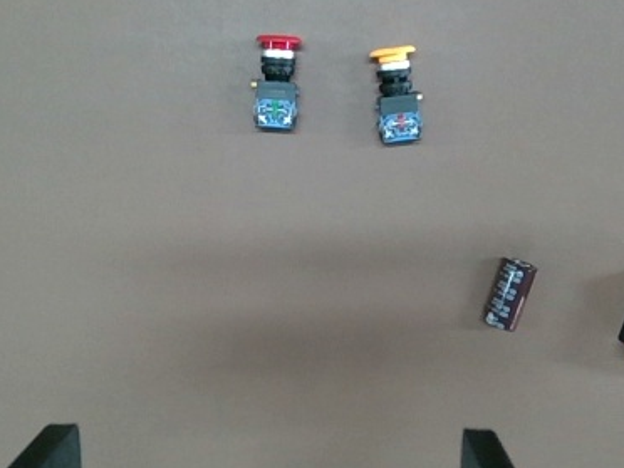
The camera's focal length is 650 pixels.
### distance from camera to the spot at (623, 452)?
24.8 inches

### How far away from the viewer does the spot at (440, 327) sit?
23.9 inches

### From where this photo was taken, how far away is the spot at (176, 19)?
21.7 inches

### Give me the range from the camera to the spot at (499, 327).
23.8 inches

